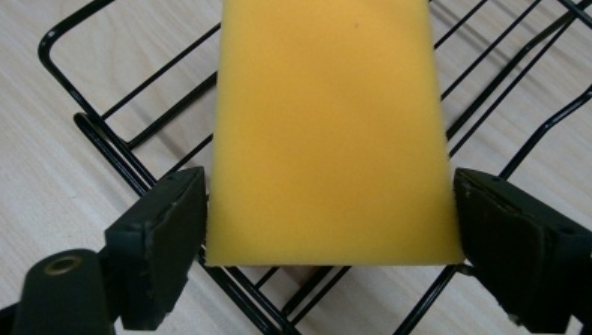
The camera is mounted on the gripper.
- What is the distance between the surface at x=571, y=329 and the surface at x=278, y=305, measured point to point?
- 13.1 cm
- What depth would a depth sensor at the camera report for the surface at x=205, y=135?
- 16.2 cm
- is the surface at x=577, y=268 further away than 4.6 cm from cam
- yes
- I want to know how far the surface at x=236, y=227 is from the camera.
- 8.0 cm
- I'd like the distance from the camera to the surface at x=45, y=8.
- 17.6 cm
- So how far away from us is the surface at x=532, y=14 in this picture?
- 19.0 cm
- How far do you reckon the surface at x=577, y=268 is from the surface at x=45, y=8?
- 24.4 cm
